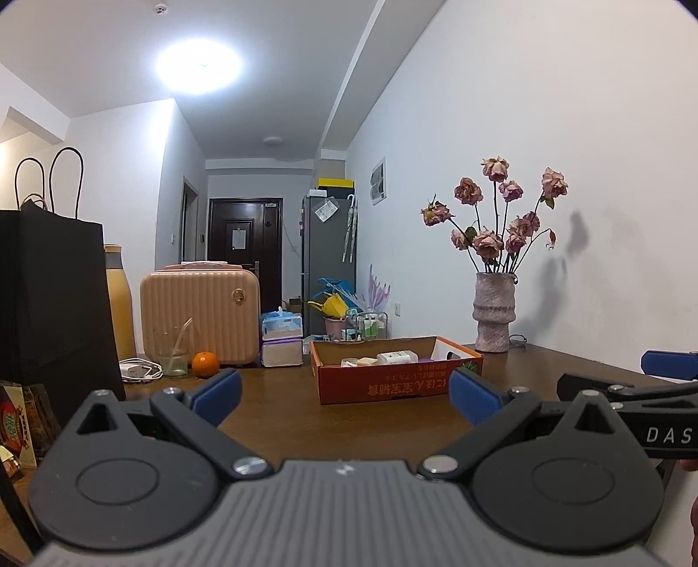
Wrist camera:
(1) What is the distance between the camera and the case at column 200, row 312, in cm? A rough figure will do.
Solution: Maybe 72 cm.
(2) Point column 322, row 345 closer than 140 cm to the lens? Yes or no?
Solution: Yes.
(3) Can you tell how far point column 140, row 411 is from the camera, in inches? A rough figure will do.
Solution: Depth: 3 in.
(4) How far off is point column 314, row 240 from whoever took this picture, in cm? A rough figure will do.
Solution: Estimated at 337 cm.
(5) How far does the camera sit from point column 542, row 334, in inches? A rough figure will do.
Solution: Somewhere near 37 in.
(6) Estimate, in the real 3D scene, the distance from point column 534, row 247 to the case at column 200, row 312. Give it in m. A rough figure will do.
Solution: I get 1.05 m.
